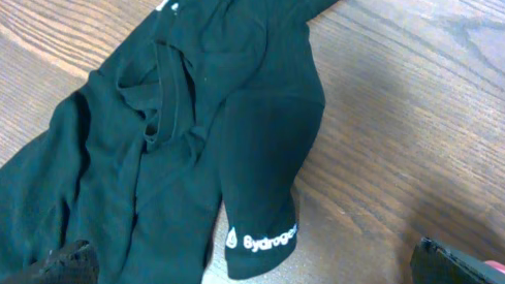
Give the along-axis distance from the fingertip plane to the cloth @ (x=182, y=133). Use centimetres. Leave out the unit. 20
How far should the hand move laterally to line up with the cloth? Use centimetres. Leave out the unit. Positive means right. -7
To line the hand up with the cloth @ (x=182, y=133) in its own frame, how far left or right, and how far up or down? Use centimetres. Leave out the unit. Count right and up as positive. [-7, -5]
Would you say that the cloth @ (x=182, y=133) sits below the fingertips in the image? no
